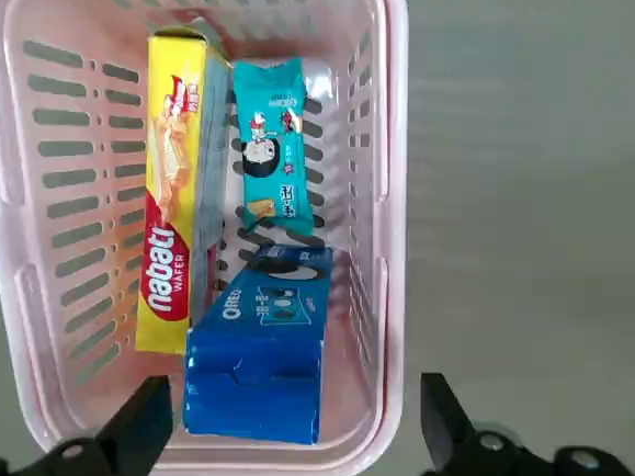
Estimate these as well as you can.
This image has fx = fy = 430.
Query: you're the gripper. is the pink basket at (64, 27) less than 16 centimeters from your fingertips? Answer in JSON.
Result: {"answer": false}
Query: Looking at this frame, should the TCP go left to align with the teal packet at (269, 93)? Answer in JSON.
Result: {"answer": true}
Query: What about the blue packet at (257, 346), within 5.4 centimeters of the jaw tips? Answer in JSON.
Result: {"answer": true}
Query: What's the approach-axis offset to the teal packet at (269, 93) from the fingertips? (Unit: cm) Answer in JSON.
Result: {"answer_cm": 16.1}
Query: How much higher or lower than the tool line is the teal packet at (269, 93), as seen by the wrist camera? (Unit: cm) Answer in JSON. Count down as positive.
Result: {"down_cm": -13.2}
